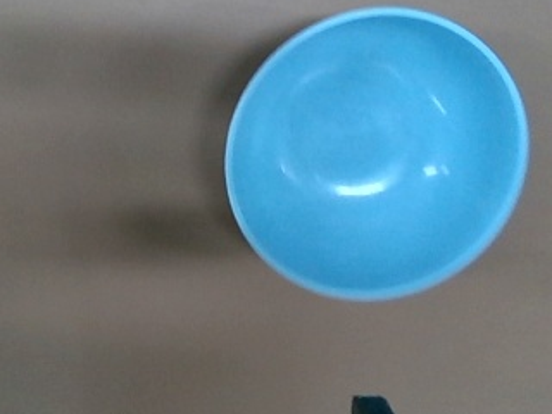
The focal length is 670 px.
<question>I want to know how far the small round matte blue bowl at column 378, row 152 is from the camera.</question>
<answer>The estimated depth of the small round matte blue bowl at column 378, row 152 from the camera is 0.346m.</answer>
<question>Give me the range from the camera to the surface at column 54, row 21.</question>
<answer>Measured from the camera, the surface at column 54, row 21 is 0.311m away.</answer>
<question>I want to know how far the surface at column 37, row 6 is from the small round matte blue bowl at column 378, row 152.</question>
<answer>The segment joining the surface at column 37, row 6 and the small round matte blue bowl at column 378, row 152 has a length of 0.185m.</answer>
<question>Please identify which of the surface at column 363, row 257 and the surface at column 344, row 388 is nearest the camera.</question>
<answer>Of the surface at column 363, row 257 and the surface at column 344, row 388, the shallower in depth is the surface at column 363, row 257.</answer>
